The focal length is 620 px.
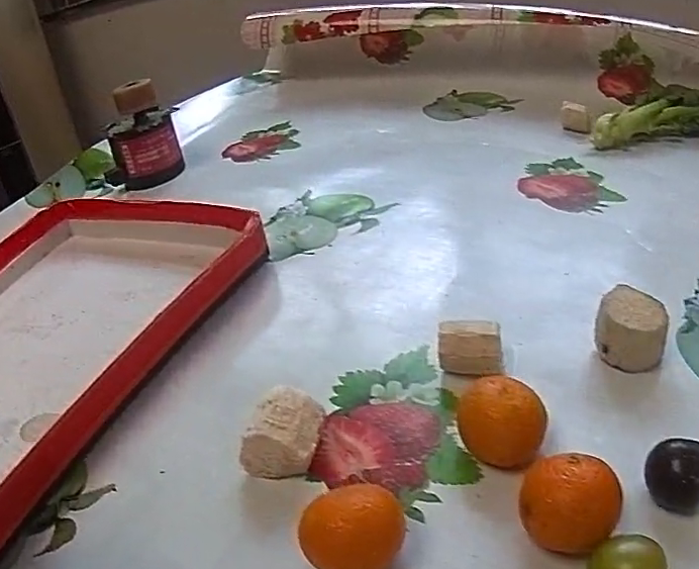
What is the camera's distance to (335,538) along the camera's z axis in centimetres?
18.5

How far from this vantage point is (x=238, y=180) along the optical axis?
49.0 centimetres

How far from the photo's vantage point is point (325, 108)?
61.1cm

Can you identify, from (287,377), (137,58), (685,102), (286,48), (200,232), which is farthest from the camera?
(137,58)

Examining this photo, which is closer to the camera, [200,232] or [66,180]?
[200,232]

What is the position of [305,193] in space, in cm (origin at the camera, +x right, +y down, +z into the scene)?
(-3.1, -6.7, 44.7)

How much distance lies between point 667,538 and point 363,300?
0.19 m

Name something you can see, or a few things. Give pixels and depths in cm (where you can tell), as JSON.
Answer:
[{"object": "tray", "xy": [88, 370]}, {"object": "dark plum", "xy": [679, 476], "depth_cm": 19.3}, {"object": "leafy vegetable", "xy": [659, 117], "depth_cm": 48.1}]

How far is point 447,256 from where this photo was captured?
1.165 ft

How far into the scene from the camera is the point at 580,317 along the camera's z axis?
29.8 cm

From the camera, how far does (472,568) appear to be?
193mm

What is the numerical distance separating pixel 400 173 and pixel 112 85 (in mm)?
1873

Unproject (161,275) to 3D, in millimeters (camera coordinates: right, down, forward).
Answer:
(-116, -9, 378)

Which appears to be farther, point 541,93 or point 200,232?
point 541,93

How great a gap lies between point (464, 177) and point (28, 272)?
1.062ft

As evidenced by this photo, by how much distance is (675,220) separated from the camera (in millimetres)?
373

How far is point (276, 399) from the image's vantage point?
0.24m

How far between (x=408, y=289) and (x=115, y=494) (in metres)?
0.18
